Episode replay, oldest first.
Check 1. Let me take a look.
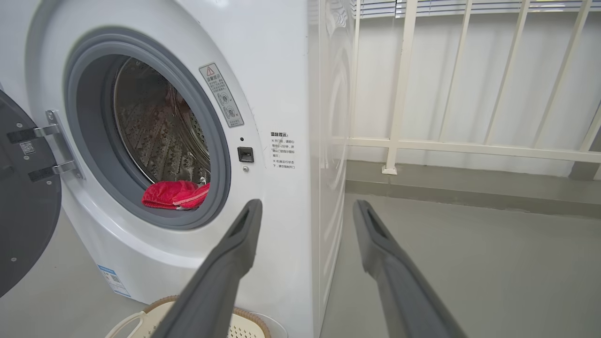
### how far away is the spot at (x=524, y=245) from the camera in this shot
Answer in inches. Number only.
29.2

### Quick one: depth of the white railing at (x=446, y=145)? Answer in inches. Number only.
39.7

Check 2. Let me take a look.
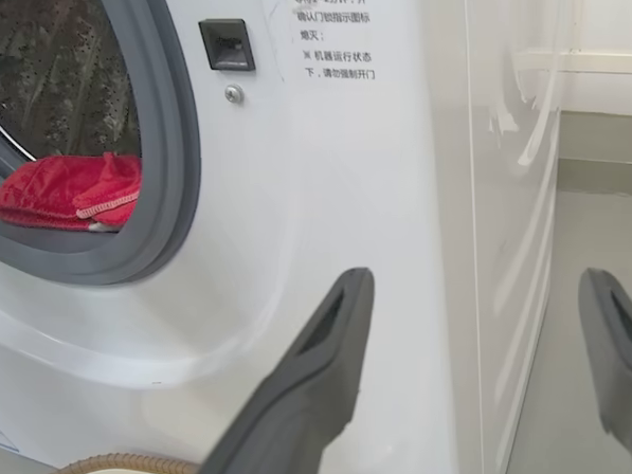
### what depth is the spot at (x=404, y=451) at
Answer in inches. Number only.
12.3

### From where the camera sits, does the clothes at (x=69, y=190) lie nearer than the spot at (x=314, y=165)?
no

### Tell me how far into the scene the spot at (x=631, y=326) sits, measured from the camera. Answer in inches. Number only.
2.9

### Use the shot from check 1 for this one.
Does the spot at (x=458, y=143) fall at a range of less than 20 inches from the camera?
no

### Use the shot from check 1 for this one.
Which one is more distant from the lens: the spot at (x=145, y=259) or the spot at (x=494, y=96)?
spot at (x=494, y=96)

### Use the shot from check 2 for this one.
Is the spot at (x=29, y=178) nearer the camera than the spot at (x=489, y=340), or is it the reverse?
spot at (x=489, y=340)

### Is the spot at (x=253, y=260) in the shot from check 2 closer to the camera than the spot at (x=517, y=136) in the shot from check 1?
yes

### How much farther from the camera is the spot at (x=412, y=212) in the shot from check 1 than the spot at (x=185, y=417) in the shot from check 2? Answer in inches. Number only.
21.4

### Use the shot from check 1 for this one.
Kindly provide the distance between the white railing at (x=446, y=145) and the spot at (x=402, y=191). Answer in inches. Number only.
11.0

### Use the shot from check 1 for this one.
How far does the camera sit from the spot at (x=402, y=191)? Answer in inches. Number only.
40.8

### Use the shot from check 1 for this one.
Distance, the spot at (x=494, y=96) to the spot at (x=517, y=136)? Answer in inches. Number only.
8.8

